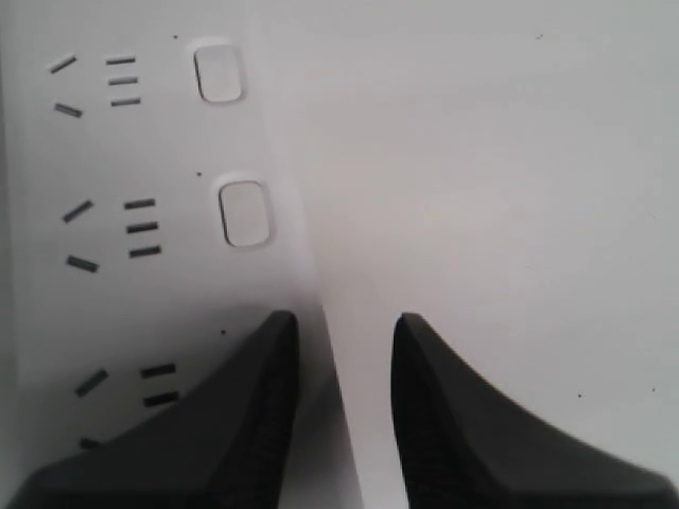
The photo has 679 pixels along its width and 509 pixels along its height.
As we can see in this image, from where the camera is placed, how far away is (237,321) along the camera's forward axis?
123 millimetres

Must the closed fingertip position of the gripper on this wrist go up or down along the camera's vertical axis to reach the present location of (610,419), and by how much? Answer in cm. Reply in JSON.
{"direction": "down", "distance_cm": 2.5}

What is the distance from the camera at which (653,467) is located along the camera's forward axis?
163mm

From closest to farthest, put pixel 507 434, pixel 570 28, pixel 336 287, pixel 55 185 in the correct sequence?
1. pixel 507 434
2. pixel 55 185
3. pixel 336 287
4. pixel 570 28

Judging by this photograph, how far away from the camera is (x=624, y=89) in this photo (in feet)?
0.640

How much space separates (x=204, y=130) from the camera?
13.4 cm

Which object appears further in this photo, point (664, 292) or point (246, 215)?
point (664, 292)

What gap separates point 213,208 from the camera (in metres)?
0.129

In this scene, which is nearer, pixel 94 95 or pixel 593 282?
pixel 94 95

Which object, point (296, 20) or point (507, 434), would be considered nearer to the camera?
point (507, 434)

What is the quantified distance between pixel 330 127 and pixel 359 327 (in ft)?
0.216

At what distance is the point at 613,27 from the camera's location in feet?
0.660

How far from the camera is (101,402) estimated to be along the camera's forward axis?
113 mm

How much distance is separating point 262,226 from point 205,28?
0.057 metres

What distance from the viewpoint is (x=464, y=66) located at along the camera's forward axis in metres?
0.188

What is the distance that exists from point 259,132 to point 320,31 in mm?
64

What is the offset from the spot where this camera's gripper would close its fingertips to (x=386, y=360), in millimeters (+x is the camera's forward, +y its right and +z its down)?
(38, 13, 5)

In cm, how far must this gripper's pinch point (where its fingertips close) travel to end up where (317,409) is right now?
1.0

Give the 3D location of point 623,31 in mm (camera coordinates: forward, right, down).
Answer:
(201, 109, -76)

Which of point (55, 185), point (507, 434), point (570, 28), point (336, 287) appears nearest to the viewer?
point (507, 434)

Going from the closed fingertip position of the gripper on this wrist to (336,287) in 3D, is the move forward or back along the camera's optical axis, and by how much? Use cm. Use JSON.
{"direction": "forward", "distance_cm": 4.0}

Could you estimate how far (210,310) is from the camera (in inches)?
4.82

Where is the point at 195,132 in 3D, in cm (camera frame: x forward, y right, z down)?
(13.4, -3.6, -2.5)

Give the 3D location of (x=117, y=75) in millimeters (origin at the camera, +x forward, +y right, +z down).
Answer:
(133, -56, -39)

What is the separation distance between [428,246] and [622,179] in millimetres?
76

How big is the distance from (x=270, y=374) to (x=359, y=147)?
0.331 ft

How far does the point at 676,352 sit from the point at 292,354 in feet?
0.447
